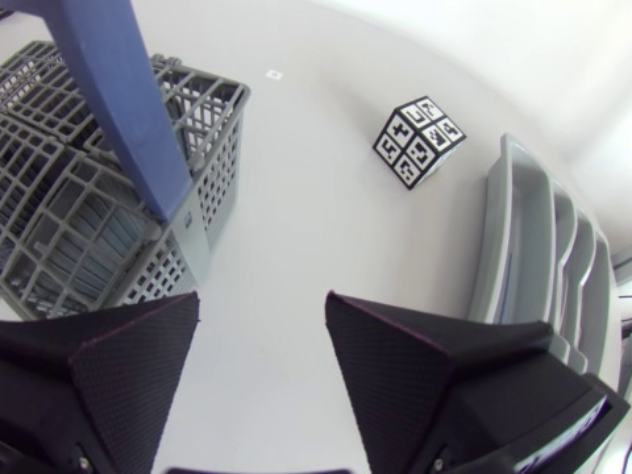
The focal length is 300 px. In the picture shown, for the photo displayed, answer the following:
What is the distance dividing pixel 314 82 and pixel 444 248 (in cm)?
23.8

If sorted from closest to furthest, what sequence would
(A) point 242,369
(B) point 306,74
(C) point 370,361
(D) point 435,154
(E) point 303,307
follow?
(C) point 370,361, (A) point 242,369, (E) point 303,307, (D) point 435,154, (B) point 306,74

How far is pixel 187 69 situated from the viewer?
13.6cm

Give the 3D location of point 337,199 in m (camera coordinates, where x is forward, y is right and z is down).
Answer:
(0.266, 0.020, -0.033)

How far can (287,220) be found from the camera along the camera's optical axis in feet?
0.809

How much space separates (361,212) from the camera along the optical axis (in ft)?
0.877

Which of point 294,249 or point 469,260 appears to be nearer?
point 294,249

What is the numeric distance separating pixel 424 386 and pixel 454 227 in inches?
10.49

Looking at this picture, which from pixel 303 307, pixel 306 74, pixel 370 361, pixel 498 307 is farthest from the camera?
pixel 306 74

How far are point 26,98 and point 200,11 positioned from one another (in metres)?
0.383

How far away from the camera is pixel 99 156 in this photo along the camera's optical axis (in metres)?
0.103

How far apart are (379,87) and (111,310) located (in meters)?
0.389

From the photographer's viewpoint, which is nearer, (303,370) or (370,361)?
(370,361)

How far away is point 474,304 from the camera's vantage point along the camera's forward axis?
245 millimetres

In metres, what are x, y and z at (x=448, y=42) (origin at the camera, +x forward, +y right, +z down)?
(0.438, 0.267, -0.353)

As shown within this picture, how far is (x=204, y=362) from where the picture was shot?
18.8 cm

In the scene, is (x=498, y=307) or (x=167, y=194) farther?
(x=498, y=307)

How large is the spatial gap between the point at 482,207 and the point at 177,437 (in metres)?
0.374

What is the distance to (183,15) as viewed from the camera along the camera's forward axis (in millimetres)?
345

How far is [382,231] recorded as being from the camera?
0.872ft

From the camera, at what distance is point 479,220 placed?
1.003 feet

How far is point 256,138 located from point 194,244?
0.509 ft

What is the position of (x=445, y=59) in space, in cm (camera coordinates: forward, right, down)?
(46.2, 26.3, -32.7)
